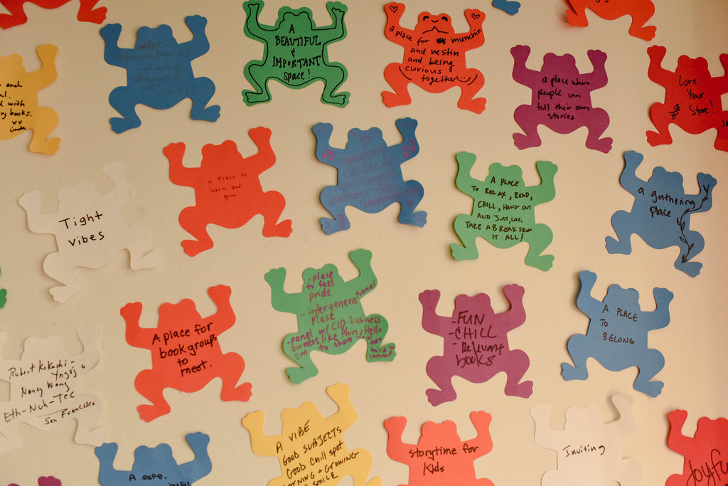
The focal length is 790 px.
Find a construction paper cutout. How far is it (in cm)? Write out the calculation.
Pixel: (88, 230)
Opposite edges: (43, 261), (141, 223)
Size in pixels = sqrt((141 - 43)^2 + (261 - 223)^2) = 105 px
Actual size ≈ 10.7 cm
Distance from the camera = focal length * actual size / size in pixels = 790 * 10.7 / 105 = 80.5 cm
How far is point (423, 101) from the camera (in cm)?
87.3
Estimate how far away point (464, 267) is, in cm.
87.2
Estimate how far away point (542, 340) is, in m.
0.883
